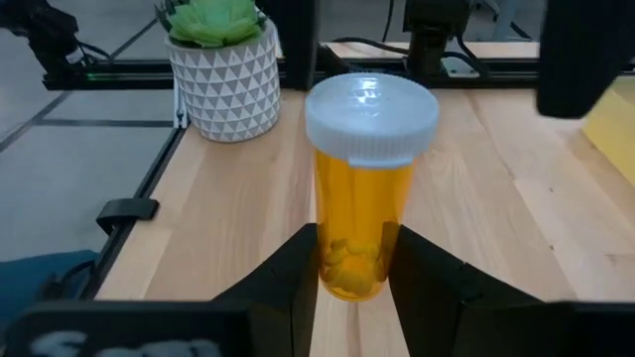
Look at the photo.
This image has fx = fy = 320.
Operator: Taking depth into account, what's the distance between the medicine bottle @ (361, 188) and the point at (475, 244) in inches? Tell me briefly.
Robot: 11.4 inches
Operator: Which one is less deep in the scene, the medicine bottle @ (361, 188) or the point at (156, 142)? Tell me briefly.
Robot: The medicine bottle @ (361, 188), by the look of it.
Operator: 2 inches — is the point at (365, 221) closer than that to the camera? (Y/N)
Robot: N
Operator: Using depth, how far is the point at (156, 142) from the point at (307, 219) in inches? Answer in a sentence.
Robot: The distance is about 67.6 inches.
